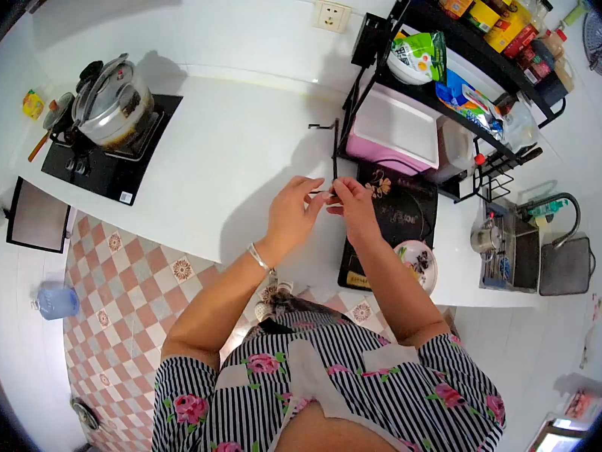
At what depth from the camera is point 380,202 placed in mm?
605

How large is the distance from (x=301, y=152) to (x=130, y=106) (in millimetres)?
520

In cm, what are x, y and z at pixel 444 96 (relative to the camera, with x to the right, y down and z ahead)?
(34.9, -31.0, 41.7)

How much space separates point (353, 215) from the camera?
0.37m

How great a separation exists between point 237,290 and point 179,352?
0.13 m

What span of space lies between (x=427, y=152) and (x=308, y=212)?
466 millimetres

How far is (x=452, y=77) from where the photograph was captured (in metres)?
0.41

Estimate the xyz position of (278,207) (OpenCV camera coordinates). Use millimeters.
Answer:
(-35, -28, 362)

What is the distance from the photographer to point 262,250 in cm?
34.6

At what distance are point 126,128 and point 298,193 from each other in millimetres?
535

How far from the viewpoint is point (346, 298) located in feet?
4.68

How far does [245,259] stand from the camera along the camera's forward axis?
0.34 metres

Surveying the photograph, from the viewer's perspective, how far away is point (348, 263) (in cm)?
56.4

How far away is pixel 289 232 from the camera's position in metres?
0.35

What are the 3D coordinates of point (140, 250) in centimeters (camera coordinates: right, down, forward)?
(-110.2, 18.1, 130.8)

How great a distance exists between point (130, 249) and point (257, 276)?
58.52 inches

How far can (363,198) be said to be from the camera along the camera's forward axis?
1.262 feet

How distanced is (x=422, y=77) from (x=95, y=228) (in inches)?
82.78
